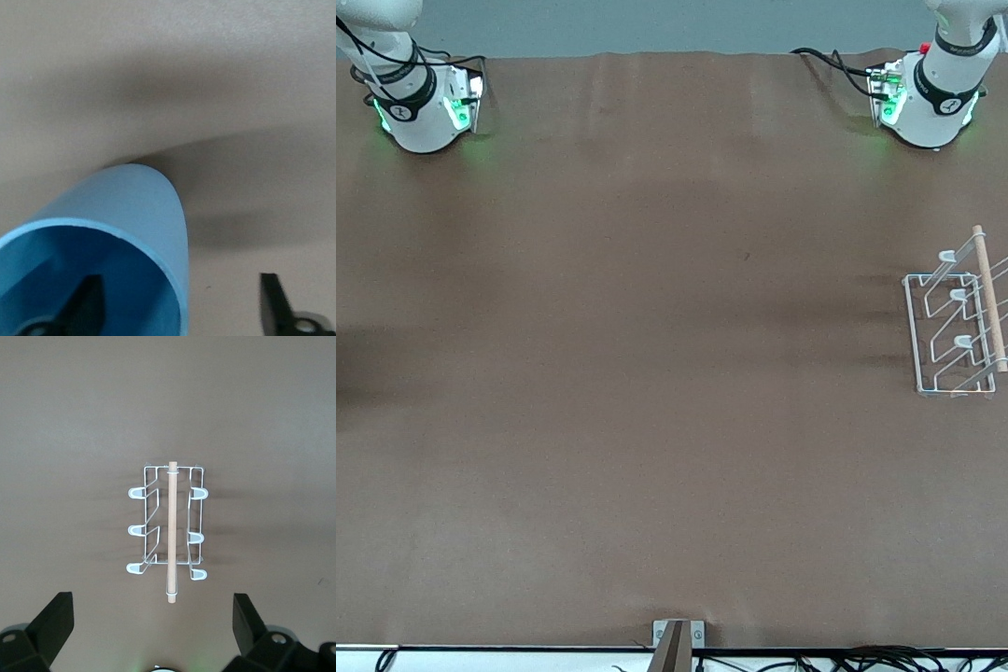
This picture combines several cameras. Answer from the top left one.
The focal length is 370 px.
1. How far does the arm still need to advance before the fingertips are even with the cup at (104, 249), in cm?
6.0 centimetres
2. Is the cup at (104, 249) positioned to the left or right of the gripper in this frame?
left
